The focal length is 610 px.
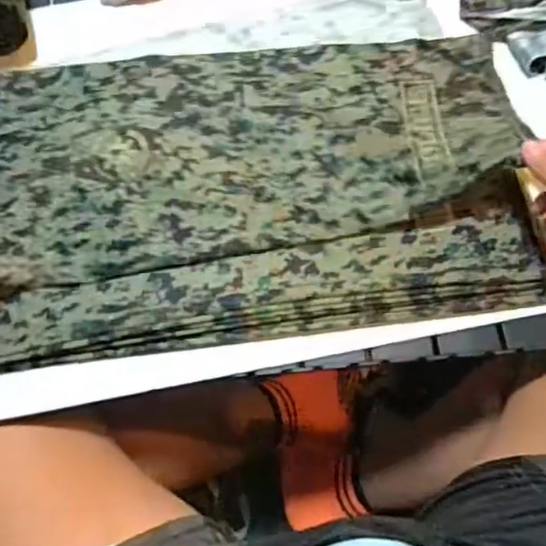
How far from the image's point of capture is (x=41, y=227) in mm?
559

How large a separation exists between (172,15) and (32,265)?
31.0cm

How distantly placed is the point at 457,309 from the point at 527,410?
13.1 cm

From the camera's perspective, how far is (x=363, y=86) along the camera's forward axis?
0.60m

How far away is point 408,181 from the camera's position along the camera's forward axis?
56.2cm

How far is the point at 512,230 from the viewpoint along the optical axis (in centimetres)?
56.4

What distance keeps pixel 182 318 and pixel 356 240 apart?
17.0cm

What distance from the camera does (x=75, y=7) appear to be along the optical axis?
2.084 feet

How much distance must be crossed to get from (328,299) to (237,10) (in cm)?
33.9

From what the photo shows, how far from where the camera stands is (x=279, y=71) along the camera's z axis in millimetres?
610

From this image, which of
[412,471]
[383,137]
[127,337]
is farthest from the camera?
[412,471]

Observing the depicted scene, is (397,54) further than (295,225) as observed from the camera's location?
Yes

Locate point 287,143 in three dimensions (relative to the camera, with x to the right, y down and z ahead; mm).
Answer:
(14, -126, 577)

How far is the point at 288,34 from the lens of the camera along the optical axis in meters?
0.63

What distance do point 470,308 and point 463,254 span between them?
0.167ft

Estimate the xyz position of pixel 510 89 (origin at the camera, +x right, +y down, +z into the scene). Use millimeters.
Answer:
(242, -190, 620)

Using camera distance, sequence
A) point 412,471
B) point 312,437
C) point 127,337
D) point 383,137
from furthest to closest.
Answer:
point 312,437, point 412,471, point 383,137, point 127,337

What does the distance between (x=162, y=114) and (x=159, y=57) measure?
70mm

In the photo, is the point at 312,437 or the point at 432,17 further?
the point at 312,437

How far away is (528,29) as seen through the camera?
2.009ft

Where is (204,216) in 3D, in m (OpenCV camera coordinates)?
(-0.063, -0.053, 0.554)

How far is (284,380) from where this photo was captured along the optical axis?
0.84 meters

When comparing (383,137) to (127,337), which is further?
(383,137)
